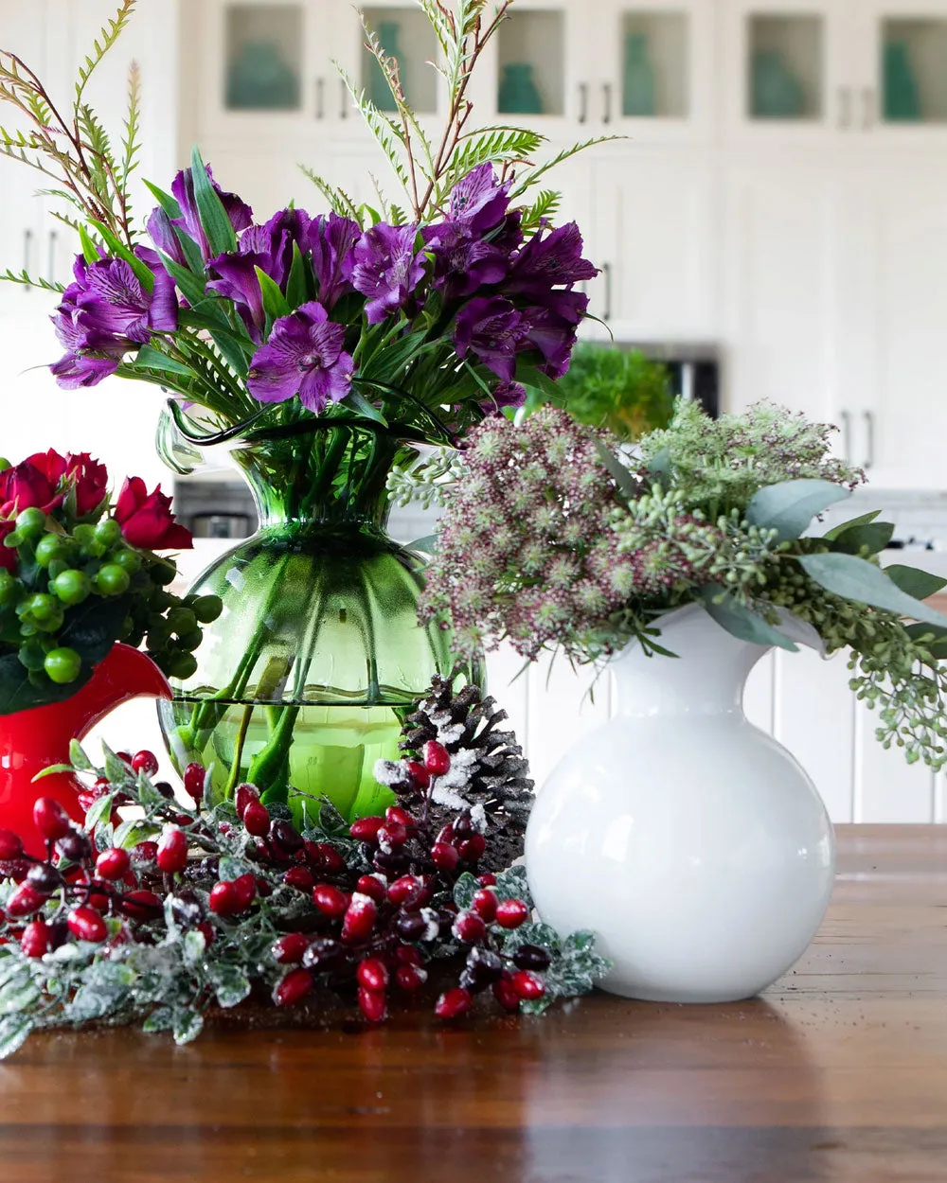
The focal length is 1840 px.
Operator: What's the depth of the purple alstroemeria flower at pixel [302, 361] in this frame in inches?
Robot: 40 inches.
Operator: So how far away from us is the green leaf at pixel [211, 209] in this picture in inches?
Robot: 42 inches.
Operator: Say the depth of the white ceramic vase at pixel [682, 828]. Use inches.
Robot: 35 inches.
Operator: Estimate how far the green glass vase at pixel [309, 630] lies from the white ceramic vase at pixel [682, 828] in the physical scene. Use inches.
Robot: 11 inches.
